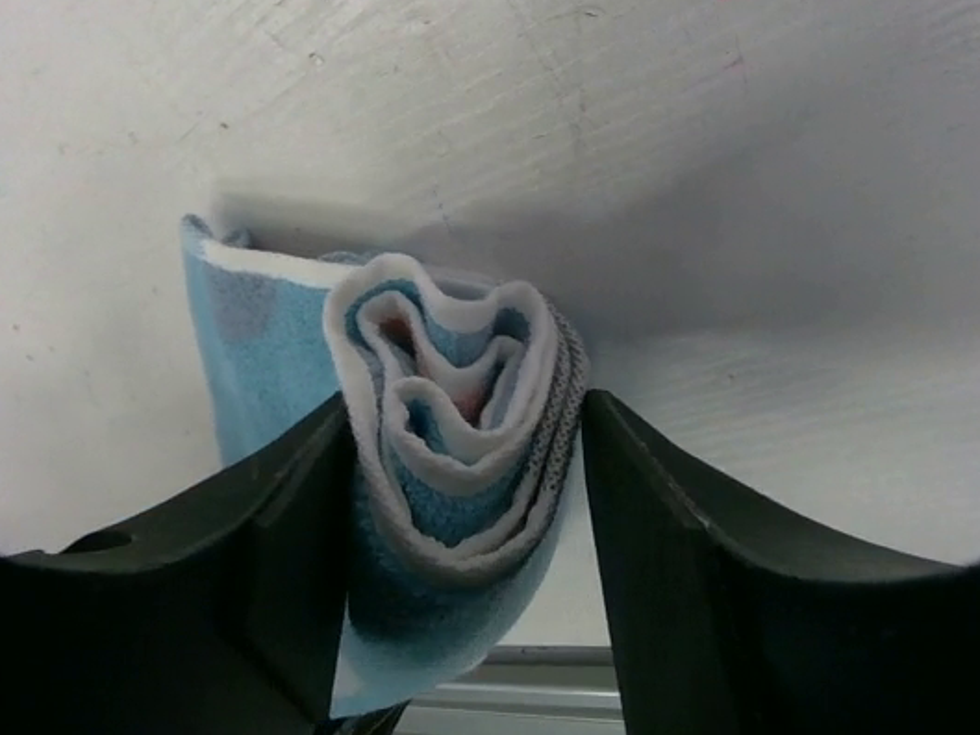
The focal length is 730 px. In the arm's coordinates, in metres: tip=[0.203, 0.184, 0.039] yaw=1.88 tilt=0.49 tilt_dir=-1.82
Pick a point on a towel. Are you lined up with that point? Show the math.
Towel: pixel (458, 373)
Going straight down, the gripper lands at: (473, 408)
Offset right in the picture ≈ 0.000 m
Offset up in the picture ≈ 0.012 m
Picture right, in the arm's axes = (cos(yaw), sin(yaw)) = (cos(1.88), sin(1.88)) = (-0.304, 0.953)
Picture up, in the arm's axes = (-sin(yaw), cos(yaw)) = (-0.953, -0.304)
Move = offset right × picture right + offset up × picture up = 0.000 × (-0.304, 0.953) + 0.012 × (-0.953, -0.304) = (-0.011, -0.004) m
New position = tip + move = (0.203, 0.184) + (-0.011, -0.004) = (0.192, 0.180) m
Distance to move = √((-0.011)² + (-0.004)²) = 0.012 m
Lined up (within 0.02 m)? 0.012 < 0.02, so yes
